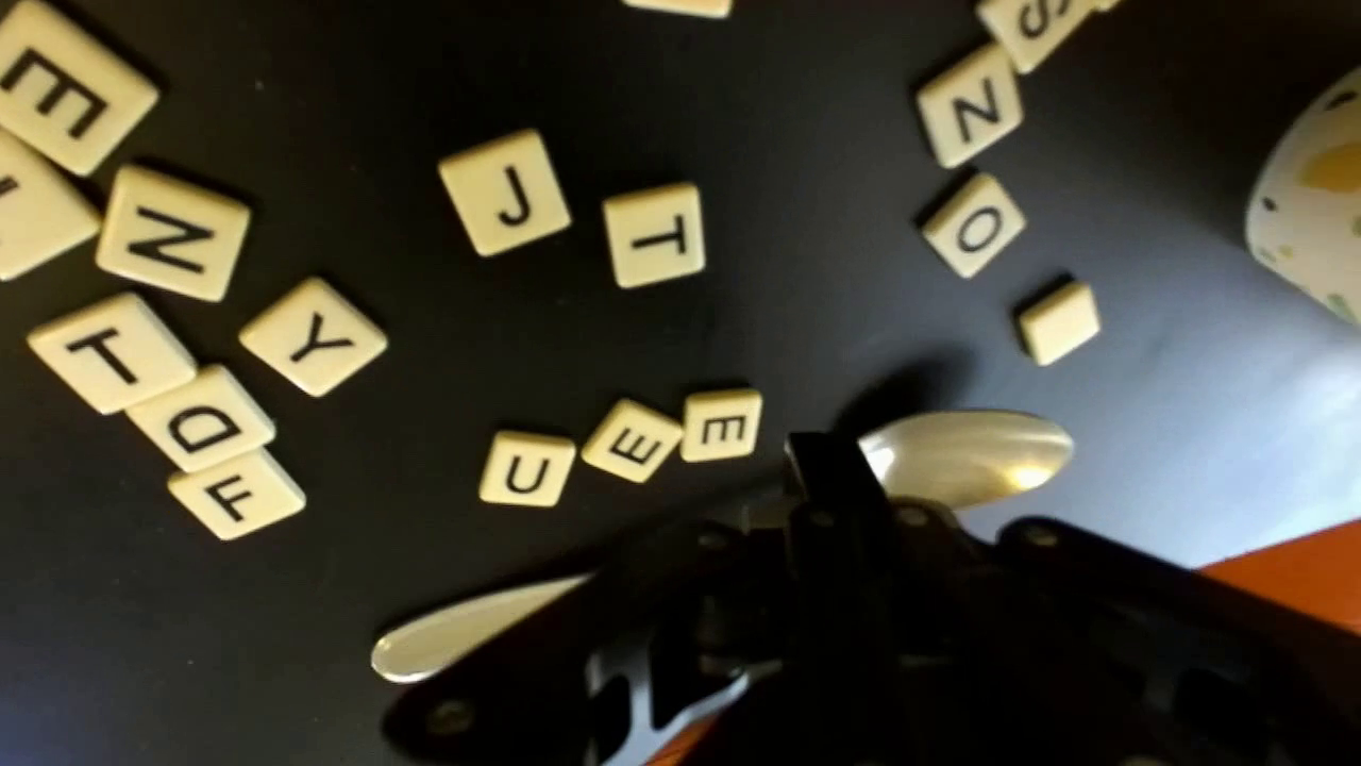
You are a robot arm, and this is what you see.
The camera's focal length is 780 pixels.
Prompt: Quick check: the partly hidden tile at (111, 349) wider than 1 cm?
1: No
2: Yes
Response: 2

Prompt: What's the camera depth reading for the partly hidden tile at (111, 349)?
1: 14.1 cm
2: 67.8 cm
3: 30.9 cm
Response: 1

